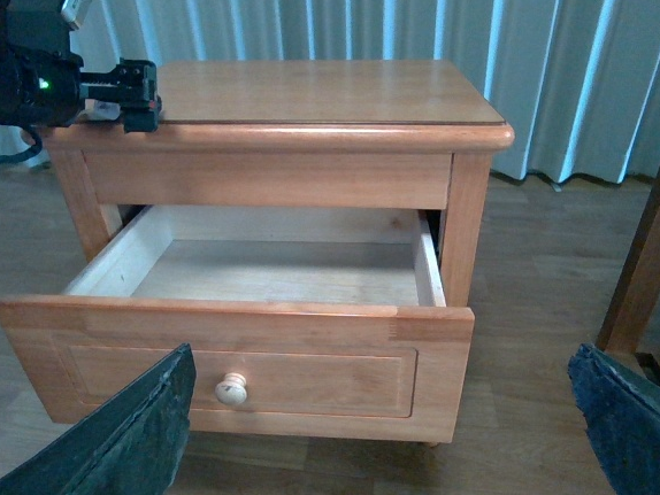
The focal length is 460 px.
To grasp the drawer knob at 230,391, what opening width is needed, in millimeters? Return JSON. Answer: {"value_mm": 23}
